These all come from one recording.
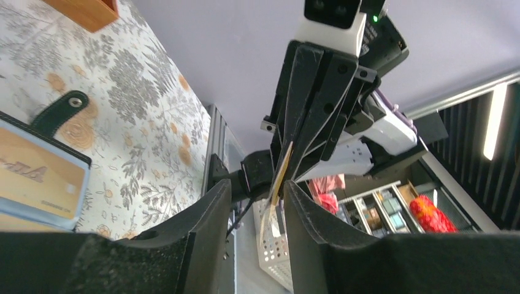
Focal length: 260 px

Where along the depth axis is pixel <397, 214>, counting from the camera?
402.6 centimeters
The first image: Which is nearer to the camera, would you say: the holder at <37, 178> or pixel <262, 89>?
The holder at <37, 178>
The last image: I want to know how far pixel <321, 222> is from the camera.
8.5 centimeters
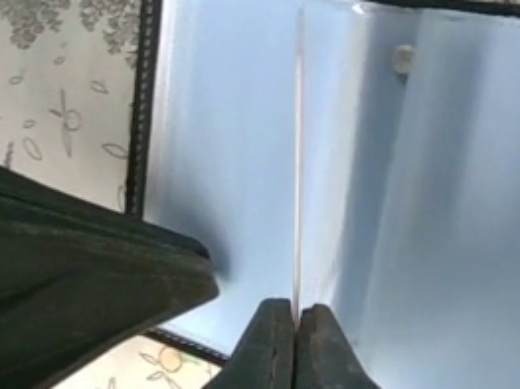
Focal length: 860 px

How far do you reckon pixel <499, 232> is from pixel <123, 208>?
11.8 centimeters
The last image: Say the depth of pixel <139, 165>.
24.7 centimeters
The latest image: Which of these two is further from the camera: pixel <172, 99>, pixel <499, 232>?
Pixel <172, 99>
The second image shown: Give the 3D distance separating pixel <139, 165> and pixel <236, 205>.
3.8 centimeters
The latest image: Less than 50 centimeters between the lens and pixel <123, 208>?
Yes
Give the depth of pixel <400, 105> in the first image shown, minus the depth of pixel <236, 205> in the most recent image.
62.0 centimeters
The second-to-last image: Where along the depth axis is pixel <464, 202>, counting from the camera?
386.0 centimeters
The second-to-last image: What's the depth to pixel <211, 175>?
55.2 centimeters
